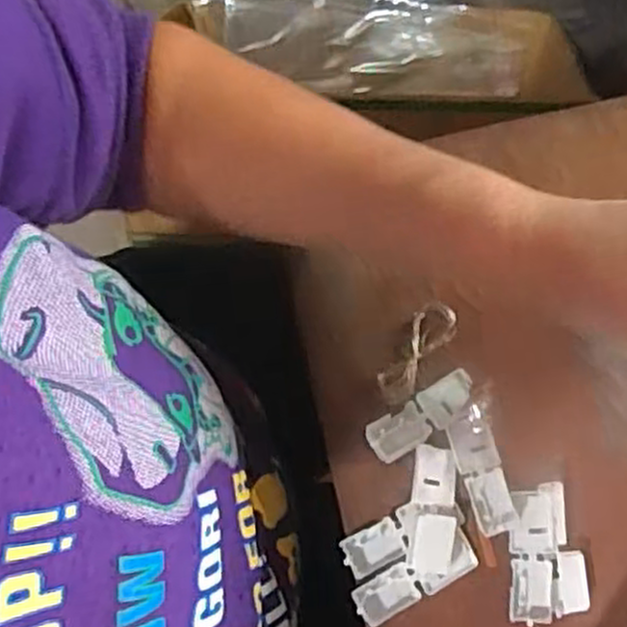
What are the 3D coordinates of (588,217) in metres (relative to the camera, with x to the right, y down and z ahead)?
(0.097, -0.034, 0.263)

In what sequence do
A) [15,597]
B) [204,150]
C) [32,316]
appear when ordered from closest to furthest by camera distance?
[15,597] < [32,316] < [204,150]

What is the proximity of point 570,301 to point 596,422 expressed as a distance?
10.1 cm

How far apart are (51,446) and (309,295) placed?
0.17 m

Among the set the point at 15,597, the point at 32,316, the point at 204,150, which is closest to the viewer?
the point at 15,597

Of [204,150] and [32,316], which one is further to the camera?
[204,150]

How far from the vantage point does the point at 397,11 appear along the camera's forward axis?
0.92 meters

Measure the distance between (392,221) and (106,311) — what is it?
0.11m

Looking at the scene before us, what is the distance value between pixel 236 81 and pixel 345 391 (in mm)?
143

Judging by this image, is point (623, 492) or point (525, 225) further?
point (623, 492)

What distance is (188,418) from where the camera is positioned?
30.1cm

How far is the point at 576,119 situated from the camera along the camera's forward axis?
1.292 feet

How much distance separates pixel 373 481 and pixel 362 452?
0.01 metres

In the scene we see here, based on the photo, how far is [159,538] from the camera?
257 mm

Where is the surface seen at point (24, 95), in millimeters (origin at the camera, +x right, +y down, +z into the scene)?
(-94, -72, 278)

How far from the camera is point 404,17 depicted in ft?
3.03

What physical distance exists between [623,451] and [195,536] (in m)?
0.20

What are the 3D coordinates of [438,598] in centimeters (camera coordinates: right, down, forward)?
(5.5, 12.5, 32.9)

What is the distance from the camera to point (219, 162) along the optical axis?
0.32 meters

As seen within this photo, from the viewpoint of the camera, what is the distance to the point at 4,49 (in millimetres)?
276

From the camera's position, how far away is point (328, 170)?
11.91 inches

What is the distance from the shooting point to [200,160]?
31.9 cm
